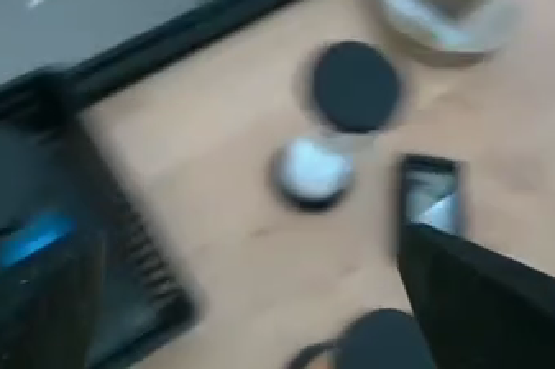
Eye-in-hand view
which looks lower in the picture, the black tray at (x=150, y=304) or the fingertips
the black tray at (x=150, y=304)
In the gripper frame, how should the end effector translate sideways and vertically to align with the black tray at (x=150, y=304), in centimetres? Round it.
left: 4 centimetres, down: 12 centimetres
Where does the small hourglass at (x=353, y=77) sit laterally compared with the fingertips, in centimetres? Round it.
right: 6 centimetres
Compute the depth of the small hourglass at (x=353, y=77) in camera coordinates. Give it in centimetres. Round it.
approximately 23 centimetres
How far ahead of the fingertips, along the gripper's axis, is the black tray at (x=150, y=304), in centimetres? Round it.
approximately 14 centimetres
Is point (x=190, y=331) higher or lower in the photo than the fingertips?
lower
